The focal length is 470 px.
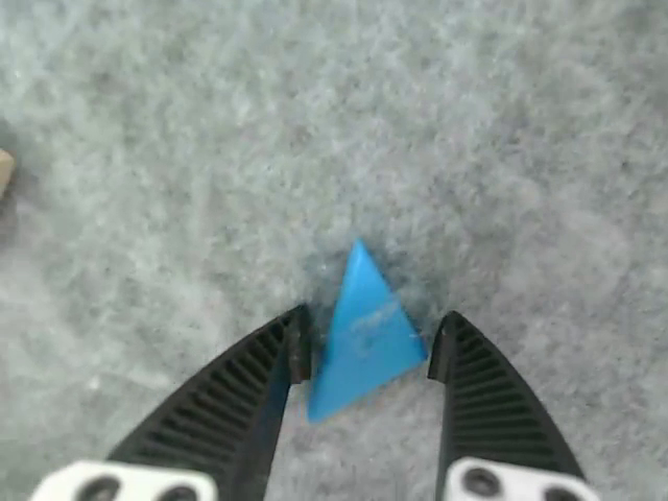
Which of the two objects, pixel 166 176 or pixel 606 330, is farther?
pixel 606 330

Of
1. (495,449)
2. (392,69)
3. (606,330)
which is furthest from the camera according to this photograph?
(606,330)

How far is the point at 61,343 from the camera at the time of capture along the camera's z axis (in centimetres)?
11.4

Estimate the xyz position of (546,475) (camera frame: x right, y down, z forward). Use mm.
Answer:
(32, 35, 74)

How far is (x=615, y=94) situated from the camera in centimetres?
10.8

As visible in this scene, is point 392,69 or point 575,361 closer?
point 392,69

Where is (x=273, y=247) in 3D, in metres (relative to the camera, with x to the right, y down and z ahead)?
(-0.017, -0.001, 0.112)

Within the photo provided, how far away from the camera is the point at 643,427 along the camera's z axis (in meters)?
0.140

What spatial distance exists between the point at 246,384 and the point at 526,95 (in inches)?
3.45

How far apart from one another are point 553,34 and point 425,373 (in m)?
0.087

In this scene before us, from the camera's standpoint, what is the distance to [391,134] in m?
0.107

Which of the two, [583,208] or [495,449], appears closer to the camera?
[495,449]

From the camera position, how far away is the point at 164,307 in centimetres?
11.4

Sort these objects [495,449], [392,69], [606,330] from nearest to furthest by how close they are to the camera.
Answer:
[495,449]
[392,69]
[606,330]

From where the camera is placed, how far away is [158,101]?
3.93 inches

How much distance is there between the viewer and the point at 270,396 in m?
0.096

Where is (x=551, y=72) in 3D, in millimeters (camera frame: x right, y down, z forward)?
(46, -40, 105)

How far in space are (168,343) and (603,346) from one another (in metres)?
0.115

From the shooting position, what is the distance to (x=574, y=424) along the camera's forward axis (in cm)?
13.8

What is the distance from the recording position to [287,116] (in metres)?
0.103

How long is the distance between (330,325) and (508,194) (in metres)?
0.054

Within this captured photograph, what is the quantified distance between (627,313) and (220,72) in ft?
0.391

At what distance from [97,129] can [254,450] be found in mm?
73
